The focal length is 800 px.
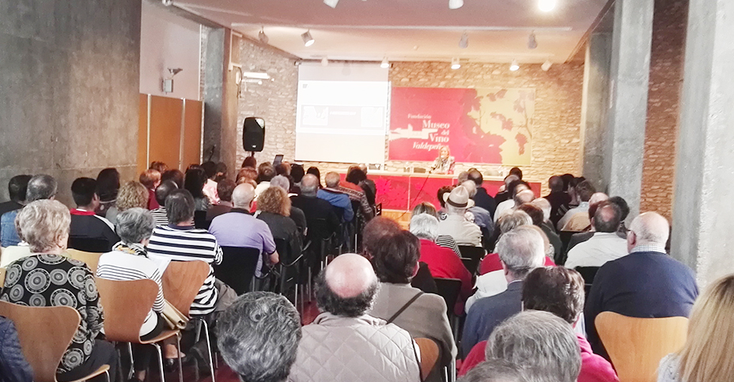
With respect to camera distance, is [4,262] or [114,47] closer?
[4,262]

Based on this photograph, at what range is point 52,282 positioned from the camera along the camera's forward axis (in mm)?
3539

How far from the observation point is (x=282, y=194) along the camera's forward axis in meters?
6.50

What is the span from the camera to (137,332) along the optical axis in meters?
4.24

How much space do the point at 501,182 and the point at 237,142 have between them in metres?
5.76

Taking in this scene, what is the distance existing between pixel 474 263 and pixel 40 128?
4.95m

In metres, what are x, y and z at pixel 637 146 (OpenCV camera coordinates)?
(3.02, -0.50, 9.15)

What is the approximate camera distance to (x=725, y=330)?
8.48 feet

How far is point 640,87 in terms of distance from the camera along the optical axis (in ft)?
29.1

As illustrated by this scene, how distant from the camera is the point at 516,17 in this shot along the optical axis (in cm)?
1147

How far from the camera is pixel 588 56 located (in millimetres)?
12675

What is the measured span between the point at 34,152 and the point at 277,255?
144 inches

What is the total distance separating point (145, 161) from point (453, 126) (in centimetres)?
890

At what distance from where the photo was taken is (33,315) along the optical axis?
131 inches

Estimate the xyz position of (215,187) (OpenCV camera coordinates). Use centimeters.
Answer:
(-165, -4, 861)

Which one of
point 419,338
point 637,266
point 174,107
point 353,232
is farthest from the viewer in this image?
point 174,107

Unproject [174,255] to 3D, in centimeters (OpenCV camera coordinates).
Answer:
(-120, 40, 491)

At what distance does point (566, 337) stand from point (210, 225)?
3887 mm

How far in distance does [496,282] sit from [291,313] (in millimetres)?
2099

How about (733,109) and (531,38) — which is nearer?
(733,109)

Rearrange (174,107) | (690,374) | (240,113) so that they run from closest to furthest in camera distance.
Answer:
(690,374), (174,107), (240,113)

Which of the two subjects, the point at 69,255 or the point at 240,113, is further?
the point at 240,113

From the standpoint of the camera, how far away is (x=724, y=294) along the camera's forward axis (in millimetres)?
2619
